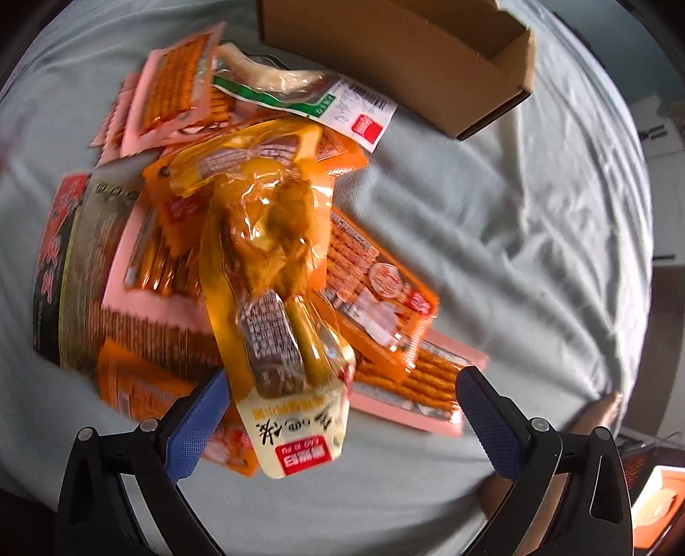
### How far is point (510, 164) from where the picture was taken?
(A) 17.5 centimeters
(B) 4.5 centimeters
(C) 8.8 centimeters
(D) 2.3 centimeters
(A)

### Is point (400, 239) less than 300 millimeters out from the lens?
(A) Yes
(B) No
(A)

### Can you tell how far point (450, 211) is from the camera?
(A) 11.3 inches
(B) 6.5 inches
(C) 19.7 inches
(B)

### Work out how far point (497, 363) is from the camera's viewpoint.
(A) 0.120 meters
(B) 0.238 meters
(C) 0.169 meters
(C)

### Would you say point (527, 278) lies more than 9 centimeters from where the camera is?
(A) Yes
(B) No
(A)

